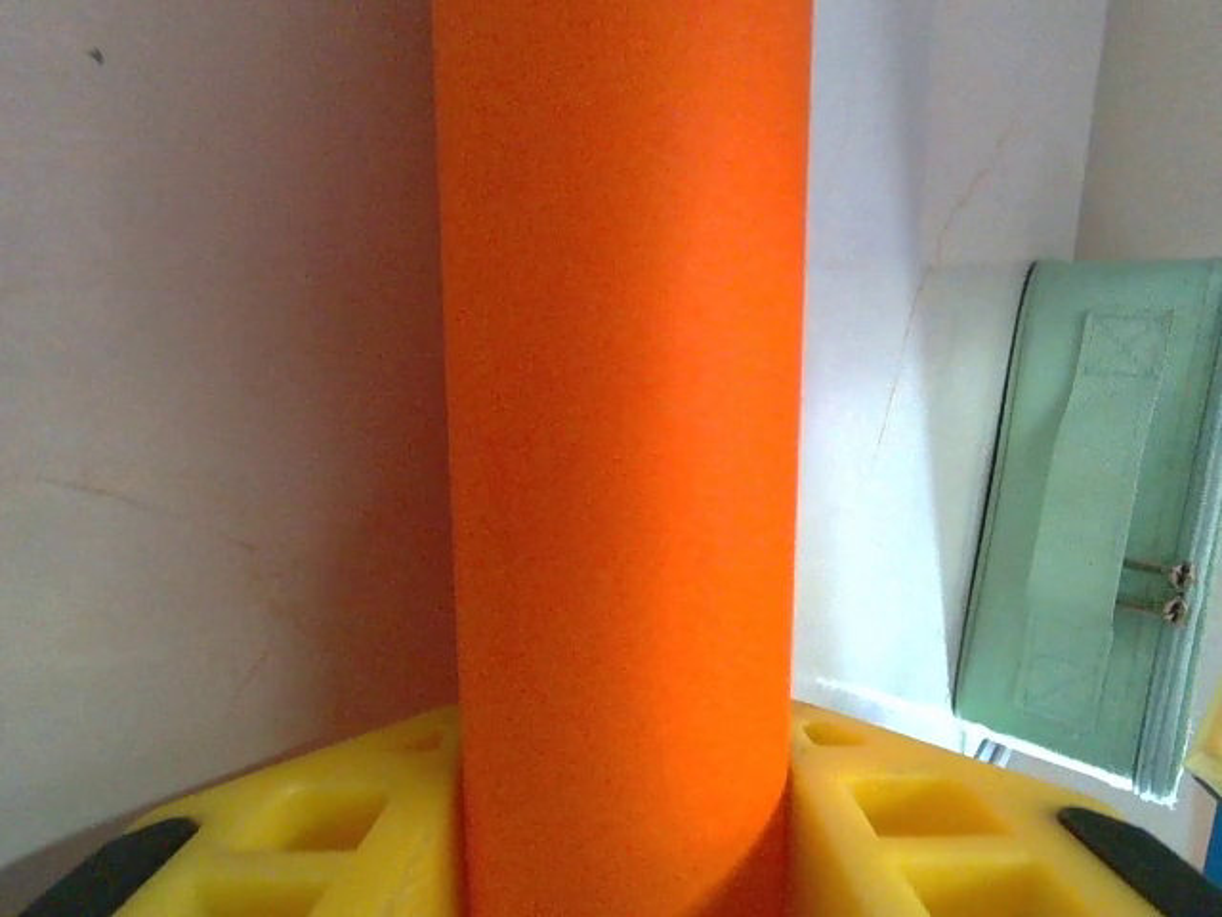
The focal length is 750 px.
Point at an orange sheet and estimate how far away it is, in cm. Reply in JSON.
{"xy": [621, 138], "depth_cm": 5.2}
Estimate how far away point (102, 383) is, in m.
0.07
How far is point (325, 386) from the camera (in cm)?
9.0
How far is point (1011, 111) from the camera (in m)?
0.31
